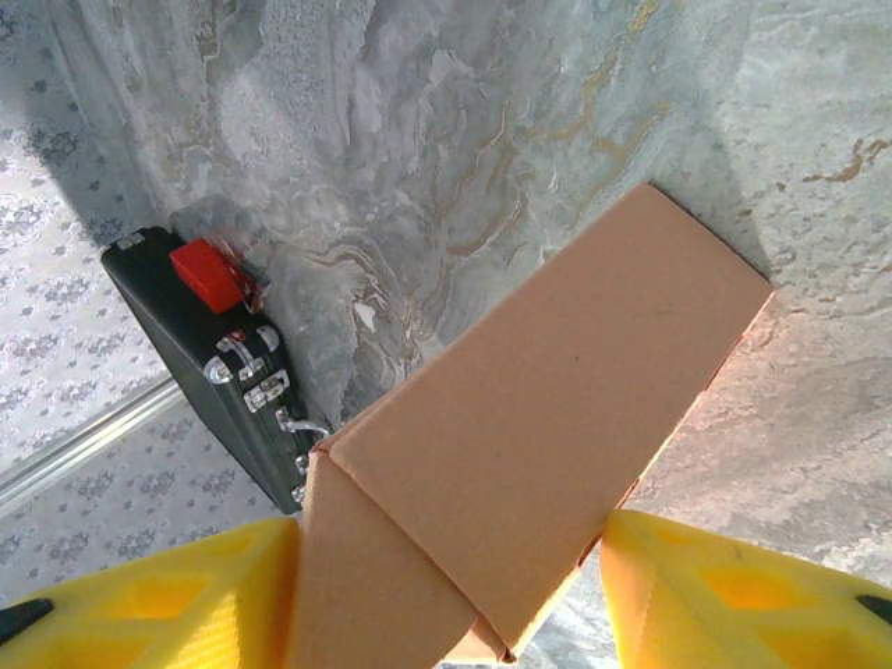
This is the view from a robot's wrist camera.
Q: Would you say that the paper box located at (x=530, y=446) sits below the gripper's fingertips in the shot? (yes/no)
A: No
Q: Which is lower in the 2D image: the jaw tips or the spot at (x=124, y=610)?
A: The spot at (x=124, y=610)
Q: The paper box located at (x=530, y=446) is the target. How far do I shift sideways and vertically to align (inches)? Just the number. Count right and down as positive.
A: 0.5, -0.5
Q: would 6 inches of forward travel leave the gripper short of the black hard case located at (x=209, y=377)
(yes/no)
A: Yes
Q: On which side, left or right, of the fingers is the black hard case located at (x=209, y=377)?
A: left
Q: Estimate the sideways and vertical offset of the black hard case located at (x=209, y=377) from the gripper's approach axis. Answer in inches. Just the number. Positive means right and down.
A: -7.2, 5.4
